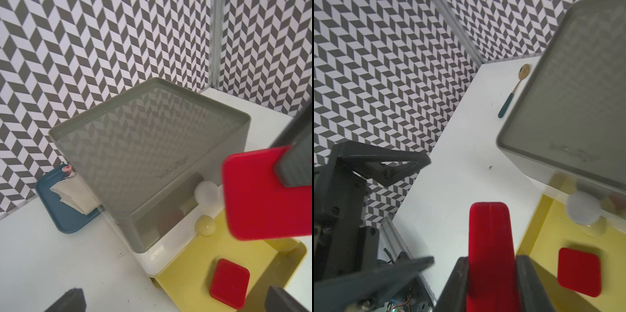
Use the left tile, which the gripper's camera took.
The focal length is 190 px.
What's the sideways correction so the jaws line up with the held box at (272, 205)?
6.4 cm right, more or less.
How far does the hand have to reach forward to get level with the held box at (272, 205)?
About 3.3 cm along the axis.
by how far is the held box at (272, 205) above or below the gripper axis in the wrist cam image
Estimate: 2.5 cm up.
